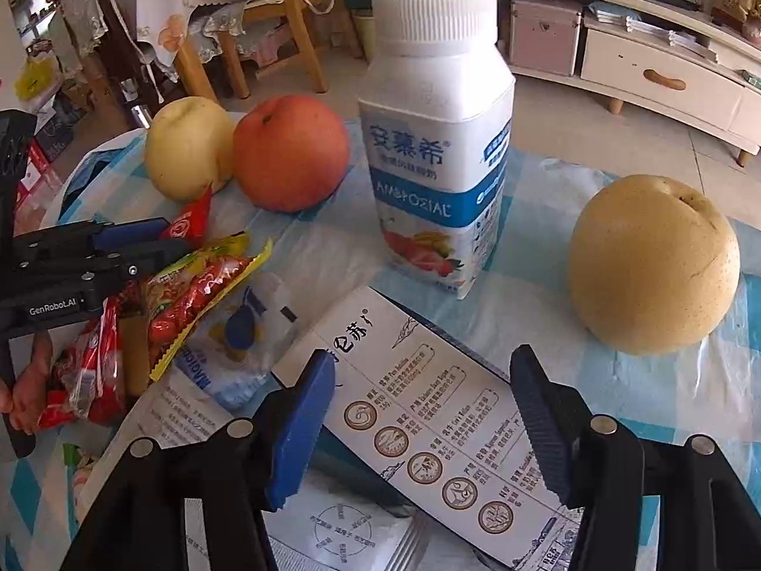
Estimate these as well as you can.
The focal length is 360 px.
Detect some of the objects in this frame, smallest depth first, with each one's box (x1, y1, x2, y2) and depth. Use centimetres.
- red yellow snack packet: [145, 232, 272, 381]; 13.6 cm
- white plastic package: [174, 271, 296, 411]; 14.4 cm
- red apple: [234, 95, 349, 213]; 18.1 cm

